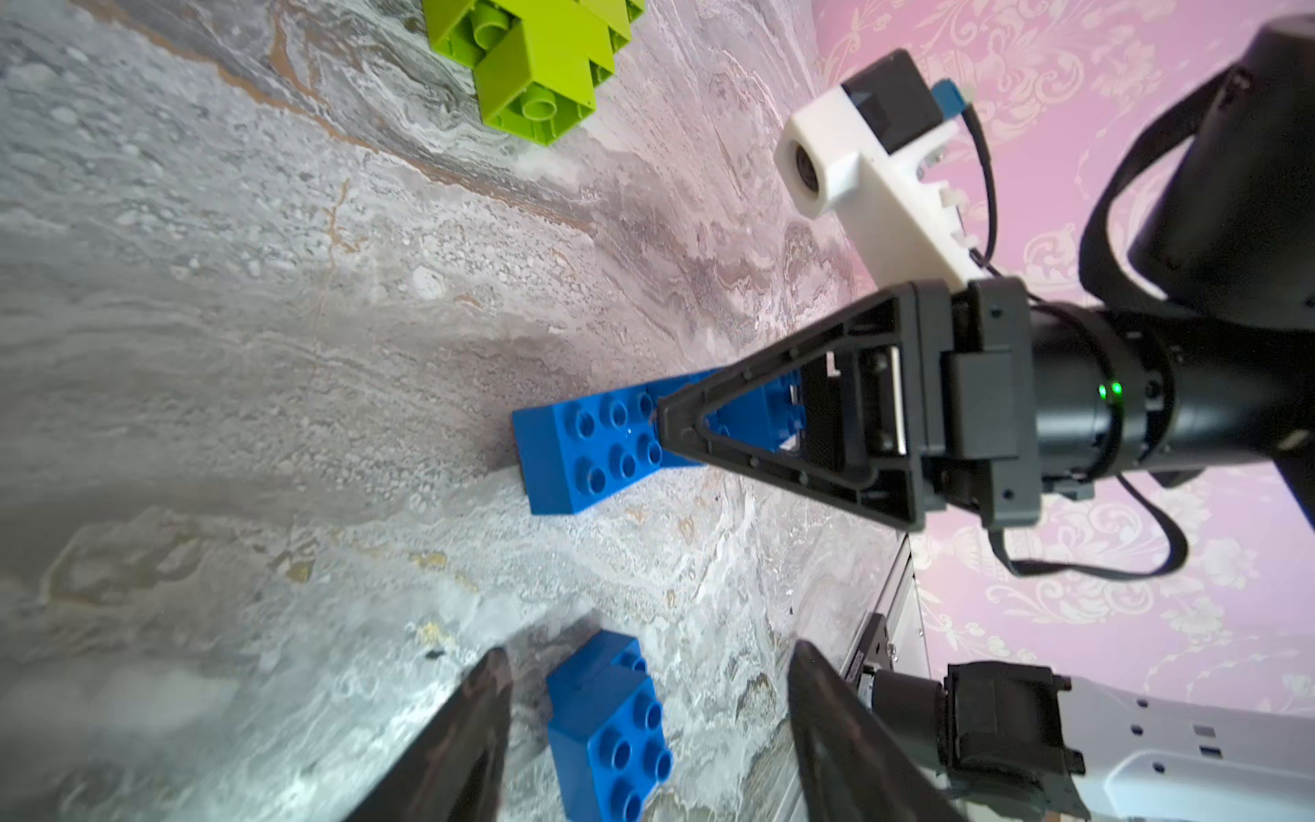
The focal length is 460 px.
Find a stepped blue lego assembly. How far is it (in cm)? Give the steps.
Position in the image: (614, 760)
Edges: (549, 741), (661, 717)
Span in the image = √((661 - 549)² + (741 - 717)²) = 115 px
True span ≈ 3.7 cm
Distance = focal length · true span / span in the image = 460 · 3.7 / 115 = 14.8 cm
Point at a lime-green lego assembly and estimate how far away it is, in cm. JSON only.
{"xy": [536, 49], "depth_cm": 15.7}
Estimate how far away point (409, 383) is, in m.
0.144
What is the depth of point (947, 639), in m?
0.664
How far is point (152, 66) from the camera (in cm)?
10.6
